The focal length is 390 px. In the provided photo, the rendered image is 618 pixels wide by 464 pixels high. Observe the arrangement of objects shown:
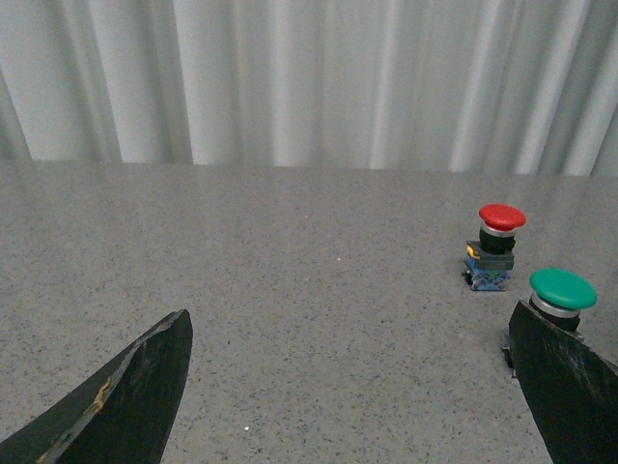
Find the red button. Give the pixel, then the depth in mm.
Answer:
(494, 247), 344 mm

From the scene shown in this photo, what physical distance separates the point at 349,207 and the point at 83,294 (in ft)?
1.08

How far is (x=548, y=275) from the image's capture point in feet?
0.85

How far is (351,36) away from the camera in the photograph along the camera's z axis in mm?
579

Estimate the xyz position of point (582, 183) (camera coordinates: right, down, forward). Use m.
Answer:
(0.450, -0.089, 0.627)

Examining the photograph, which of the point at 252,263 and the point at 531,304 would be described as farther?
the point at 252,263

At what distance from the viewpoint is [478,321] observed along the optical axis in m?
0.33

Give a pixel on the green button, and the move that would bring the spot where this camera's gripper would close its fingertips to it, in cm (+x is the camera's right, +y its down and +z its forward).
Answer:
(560, 289), offset (15.3, 1.2, 14.4)

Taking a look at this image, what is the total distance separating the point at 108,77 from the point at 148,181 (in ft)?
0.59

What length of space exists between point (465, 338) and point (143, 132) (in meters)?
0.61

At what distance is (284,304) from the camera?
343mm

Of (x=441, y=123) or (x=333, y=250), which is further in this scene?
(x=441, y=123)

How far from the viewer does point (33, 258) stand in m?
0.41

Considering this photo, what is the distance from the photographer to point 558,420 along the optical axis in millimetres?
82

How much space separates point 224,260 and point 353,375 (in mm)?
193

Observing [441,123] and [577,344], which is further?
[441,123]

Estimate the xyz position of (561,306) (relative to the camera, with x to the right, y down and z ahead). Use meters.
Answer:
(0.160, 0.044, 0.241)

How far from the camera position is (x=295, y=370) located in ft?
0.91

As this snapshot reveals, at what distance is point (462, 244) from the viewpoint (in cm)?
44.3
